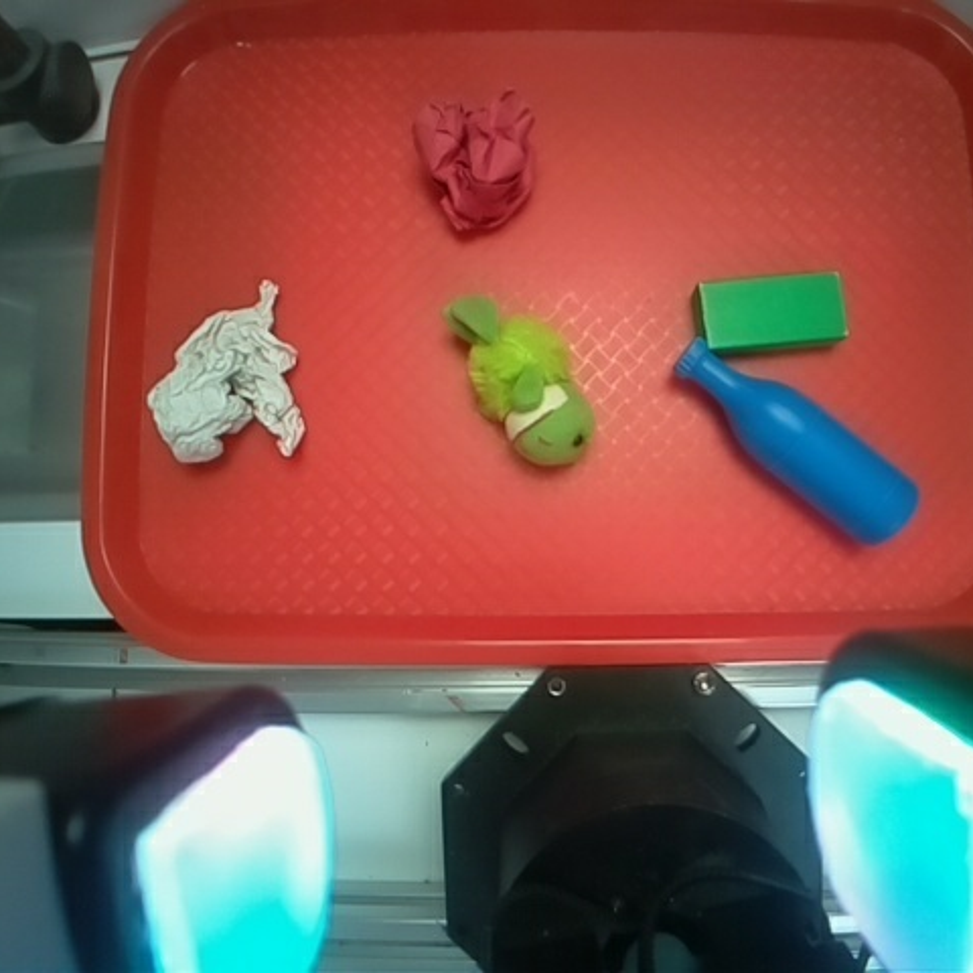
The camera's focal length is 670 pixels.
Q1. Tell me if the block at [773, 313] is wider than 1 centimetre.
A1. Yep.

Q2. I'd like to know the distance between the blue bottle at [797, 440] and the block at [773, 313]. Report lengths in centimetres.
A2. It comes to 5.5 centimetres.

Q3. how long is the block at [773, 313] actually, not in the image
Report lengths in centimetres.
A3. 6.0 centimetres or so.

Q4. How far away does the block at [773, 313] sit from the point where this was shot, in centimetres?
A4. 27.2 centimetres.

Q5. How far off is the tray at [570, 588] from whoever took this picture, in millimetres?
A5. 282 millimetres, roughly.

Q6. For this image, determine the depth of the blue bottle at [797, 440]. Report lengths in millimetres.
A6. Depth: 259 millimetres.

